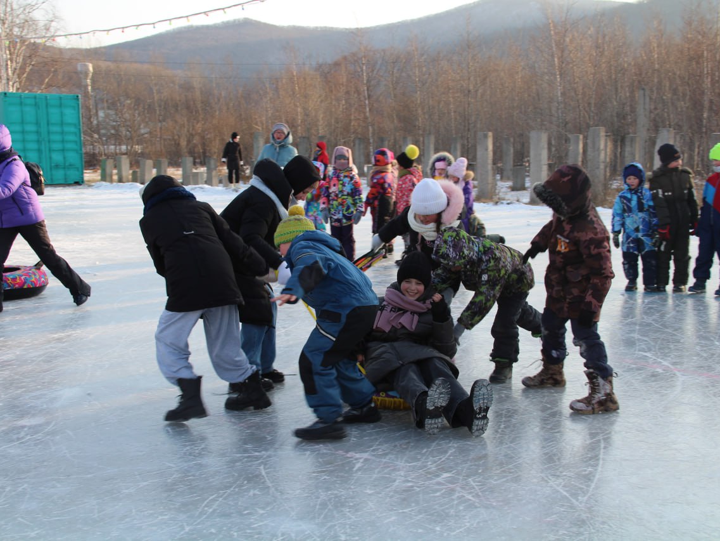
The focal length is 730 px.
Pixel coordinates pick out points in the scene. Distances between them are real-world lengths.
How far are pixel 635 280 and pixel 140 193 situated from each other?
524 cm

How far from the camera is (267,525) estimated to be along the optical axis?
288cm

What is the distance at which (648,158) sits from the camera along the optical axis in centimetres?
2429

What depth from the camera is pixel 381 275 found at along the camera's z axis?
8.27 metres

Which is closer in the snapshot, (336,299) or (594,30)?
(336,299)

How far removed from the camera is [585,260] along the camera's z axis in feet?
13.0

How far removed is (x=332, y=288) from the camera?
3.62 metres

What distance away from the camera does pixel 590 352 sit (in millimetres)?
3993

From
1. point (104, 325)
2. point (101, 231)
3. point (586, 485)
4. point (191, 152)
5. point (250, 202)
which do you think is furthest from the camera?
point (191, 152)

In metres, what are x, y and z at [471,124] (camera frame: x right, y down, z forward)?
(5.05, -6.60, 33.06)

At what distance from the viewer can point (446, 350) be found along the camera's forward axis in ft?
13.4

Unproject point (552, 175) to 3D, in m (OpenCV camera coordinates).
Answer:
(1.06, -0.52, 4.03)

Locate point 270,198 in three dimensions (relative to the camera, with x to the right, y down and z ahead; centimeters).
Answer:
(-53, -42, 433)

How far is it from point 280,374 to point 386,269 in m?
4.11

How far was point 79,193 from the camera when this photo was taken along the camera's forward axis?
19387 mm

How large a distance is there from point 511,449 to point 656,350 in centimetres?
222

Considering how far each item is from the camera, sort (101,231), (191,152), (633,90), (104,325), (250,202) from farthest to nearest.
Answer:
(191,152), (633,90), (101,231), (104,325), (250,202)

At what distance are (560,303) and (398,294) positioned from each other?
92 centimetres

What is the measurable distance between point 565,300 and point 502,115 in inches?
1182

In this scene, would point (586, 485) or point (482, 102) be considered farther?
point (482, 102)

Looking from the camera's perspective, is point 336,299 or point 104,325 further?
point 104,325

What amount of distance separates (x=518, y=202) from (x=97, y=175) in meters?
20.1

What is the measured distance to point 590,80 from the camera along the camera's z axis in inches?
1060
